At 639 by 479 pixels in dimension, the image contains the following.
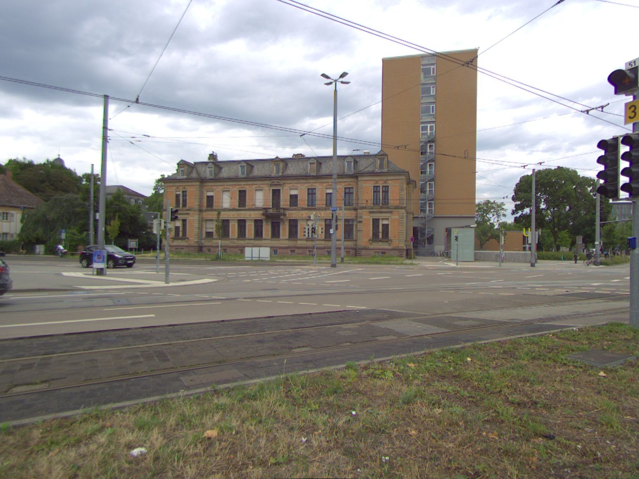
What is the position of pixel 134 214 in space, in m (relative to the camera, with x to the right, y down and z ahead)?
(-30.42, -4.03, 64.73)

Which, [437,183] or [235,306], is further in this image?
[437,183]

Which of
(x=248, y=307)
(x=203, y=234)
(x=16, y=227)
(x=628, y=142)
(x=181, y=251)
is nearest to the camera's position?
(x=628, y=142)

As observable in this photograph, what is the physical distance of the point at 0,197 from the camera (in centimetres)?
6204

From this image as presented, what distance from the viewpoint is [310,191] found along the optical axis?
54.4m

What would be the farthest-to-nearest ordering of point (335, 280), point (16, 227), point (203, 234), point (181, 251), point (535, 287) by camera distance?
point (16, 227) → point (203, 234) → point (181, 251) → point (335, 280) → point (535, 287)

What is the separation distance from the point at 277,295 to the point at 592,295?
10.3 meters

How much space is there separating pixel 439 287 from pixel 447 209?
2528 inches

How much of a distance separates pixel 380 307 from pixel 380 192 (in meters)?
42.9

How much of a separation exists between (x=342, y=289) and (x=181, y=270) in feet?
43.4

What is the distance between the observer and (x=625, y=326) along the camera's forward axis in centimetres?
709

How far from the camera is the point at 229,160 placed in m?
60.2

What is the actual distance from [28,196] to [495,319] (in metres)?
80.1

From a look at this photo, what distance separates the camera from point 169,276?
1889 cm

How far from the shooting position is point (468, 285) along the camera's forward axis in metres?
16.0

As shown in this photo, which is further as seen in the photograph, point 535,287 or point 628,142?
point 535,287

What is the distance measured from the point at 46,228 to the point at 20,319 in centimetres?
6097

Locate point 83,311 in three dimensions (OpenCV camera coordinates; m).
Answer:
(-5.26, 1.53, 8.76)

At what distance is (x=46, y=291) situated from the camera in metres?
12.7

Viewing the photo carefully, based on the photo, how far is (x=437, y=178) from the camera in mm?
75922

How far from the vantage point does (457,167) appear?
2958 inches

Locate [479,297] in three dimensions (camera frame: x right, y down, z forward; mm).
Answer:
(4754, 1666, 11633)

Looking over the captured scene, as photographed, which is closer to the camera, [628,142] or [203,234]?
[628,142]
